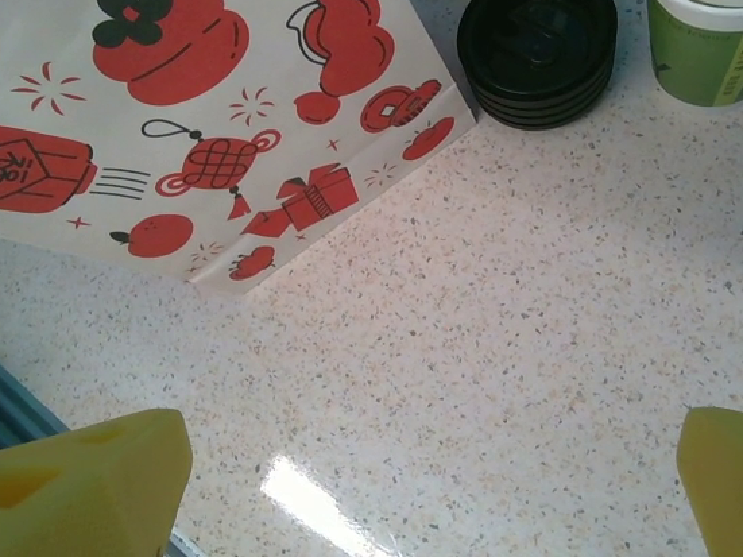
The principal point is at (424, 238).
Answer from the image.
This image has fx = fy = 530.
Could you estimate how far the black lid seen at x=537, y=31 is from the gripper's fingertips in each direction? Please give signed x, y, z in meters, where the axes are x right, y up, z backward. (0.067, 0.159, -0.223)
